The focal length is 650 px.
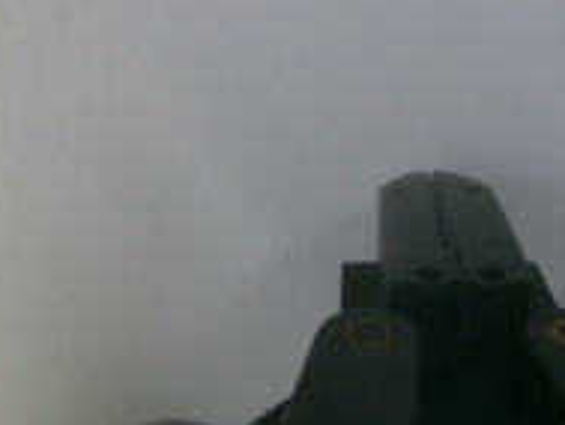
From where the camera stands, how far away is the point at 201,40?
0.133 meters

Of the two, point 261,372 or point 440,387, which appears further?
point 261,372

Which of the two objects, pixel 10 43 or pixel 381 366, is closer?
pixel 381 366

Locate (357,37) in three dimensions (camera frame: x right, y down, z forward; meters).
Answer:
(0.014, -0.033, 0.120)

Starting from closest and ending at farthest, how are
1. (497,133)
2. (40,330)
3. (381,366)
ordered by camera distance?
(381,366)
(497,133)
(40,330)

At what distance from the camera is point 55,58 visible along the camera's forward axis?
0.480ft

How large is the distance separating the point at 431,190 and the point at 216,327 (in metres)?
0.050

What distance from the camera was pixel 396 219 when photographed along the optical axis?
0.086 meters

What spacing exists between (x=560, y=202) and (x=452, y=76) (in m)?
0.029

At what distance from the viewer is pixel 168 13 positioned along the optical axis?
0.448 ft

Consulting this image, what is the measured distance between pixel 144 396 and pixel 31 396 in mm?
26

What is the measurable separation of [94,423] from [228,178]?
54 mm

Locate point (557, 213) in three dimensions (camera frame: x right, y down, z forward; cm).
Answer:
(4.6, 0.0, 10.3)

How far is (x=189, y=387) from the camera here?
0.414 feet

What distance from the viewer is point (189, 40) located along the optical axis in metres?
0.134

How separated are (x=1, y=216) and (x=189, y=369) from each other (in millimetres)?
55

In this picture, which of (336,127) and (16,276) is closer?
(336,127)

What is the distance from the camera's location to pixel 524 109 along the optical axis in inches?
4.21

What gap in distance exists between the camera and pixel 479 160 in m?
0.109

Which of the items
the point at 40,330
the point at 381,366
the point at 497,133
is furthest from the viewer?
the point at 40,330

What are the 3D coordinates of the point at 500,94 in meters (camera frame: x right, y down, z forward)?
(0.038, -0.021, 0.109)

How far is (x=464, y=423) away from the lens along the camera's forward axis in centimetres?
7.1

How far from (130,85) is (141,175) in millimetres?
19
